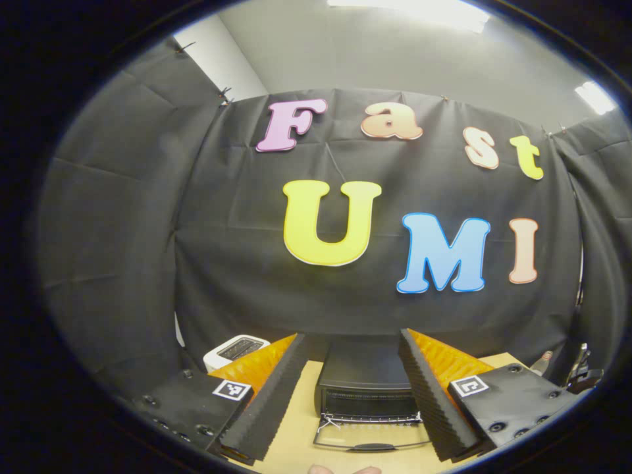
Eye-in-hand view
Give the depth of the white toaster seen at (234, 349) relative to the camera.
500mm
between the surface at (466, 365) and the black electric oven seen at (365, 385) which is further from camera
The black electric oven seen at (365, 385)
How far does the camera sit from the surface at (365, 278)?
670mm
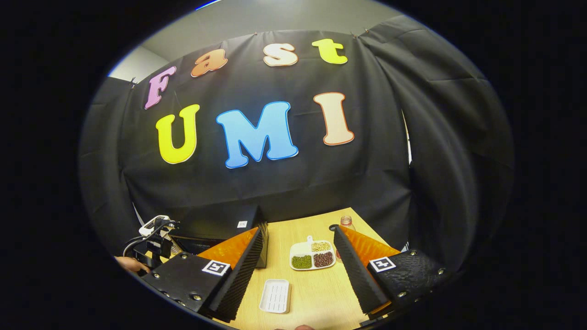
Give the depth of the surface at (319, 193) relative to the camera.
721mm
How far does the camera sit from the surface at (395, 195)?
688mm
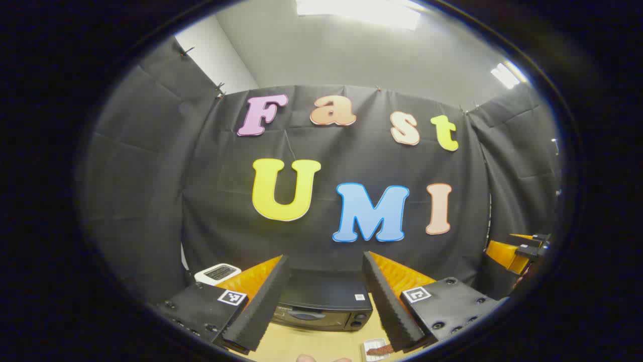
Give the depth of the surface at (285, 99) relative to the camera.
880mm
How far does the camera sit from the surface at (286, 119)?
859mm
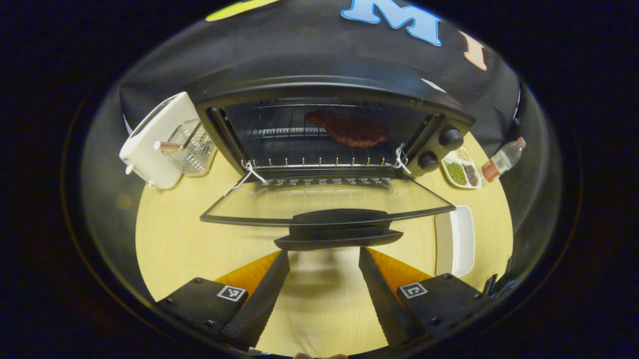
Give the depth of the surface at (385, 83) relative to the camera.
121mm
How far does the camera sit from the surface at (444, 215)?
205mm
